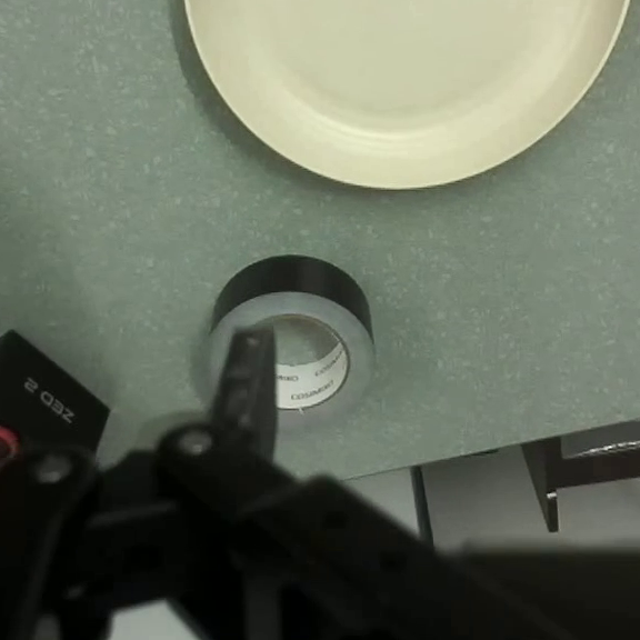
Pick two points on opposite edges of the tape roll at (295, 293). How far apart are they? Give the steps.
Physical span ≈ 12.4 cm
Opposite edges: (279, 426), (306, 257)
Span in the image = √((306 - 279)² + (426 - 257)²) = 171 px
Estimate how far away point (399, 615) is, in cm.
7.7
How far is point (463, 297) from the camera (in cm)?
59.3
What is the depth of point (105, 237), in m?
0.57
